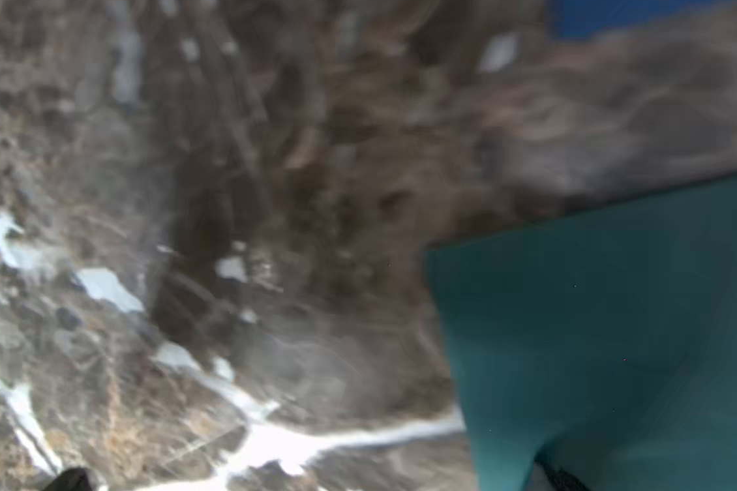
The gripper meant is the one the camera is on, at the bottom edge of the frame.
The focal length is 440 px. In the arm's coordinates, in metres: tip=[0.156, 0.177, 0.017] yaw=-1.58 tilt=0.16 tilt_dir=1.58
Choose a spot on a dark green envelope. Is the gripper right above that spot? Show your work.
Dark green envelope: at (699, 337)
Where the gripper would land: (317, 447)
Offset right in the image ≈ 0.066 m
Offset up in the image ≈ 0.040 m
Image right, in the arm's axes = (cos(yaw), sin(yaw)) = (cos(-1.58), sin(-1.58)) = (-0.009, -1.000)
Image up, in the arm's axes = (-sin(yaw), cos(yaw)) = (1.000, -0.009)
Move = offset right × image right + offset up × image up = 0.066 × (-0.009, -1.000) + 0.040 × (1.000, -0.009) = (0.039, -0.066) m
Goal = tip + move = (0.156, 0.177) + (0.039, -0.066) = (0.195, 0.111) m
Distance to move = √(0.039² + (-0.066)²) = 0.077 m
Lined up (within 0.02 m)? 0.077 ≥ 0.02, so no
